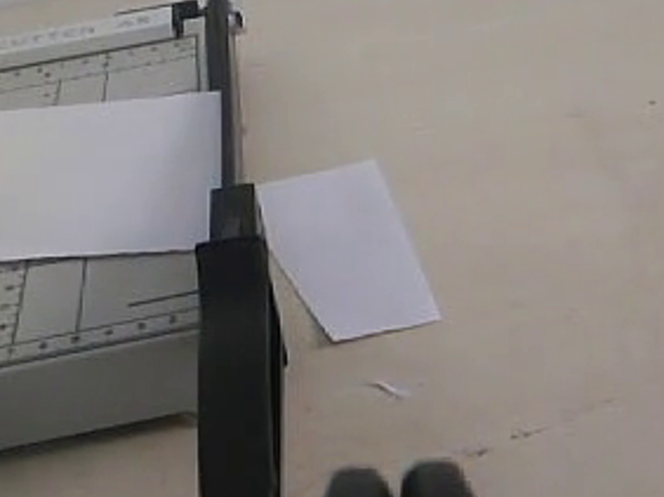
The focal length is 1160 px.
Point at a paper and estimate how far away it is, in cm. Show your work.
Location: (335, 229)
Opposite edges: (289, 275), (403, 230)
Apparent size = sqrt((403 - 289)**2 + (275 - 230)**2) = 123 px
Real size ~ 4.6 cm
Distance = focal length * real size / apparent size = 1160 * 4.6 / 123 = 43.4 cm
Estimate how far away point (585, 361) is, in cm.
36.9
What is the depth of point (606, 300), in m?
0.391
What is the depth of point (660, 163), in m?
0.448
